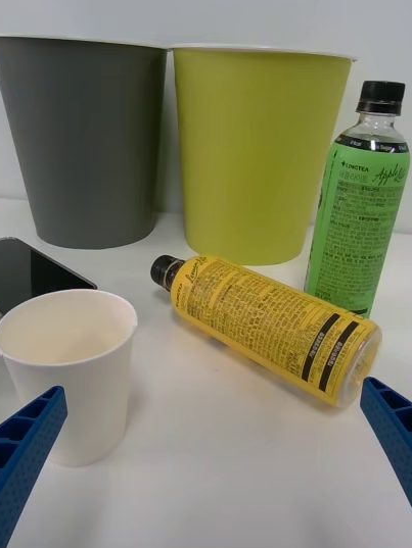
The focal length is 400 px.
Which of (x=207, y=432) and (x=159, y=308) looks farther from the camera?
(x=159, y=308)

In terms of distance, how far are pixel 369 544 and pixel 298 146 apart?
13.66 inches

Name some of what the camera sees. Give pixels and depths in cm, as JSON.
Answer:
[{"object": "light green bin", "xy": [257, 149], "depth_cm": 41.1}]

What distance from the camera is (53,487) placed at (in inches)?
8.53

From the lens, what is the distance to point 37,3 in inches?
21.17

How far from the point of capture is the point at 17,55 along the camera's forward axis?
1.282 ft

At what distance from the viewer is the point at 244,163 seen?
16.55 inches

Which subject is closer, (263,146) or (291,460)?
(291,460)

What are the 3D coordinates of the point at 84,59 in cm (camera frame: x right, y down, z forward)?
(-11.7, -20.7, 38.7)

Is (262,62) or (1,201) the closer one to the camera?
(262,62)

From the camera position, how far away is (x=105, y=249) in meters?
0.503

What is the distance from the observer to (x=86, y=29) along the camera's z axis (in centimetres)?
54.2

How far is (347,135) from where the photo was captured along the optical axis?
0.990 feet

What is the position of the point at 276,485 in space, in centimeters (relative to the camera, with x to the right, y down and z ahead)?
(4.0, 11.9, 22.3)

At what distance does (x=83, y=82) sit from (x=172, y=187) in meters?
0.227

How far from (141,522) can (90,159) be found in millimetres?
364

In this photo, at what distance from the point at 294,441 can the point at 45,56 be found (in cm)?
40.1

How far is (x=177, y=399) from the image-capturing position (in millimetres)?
279
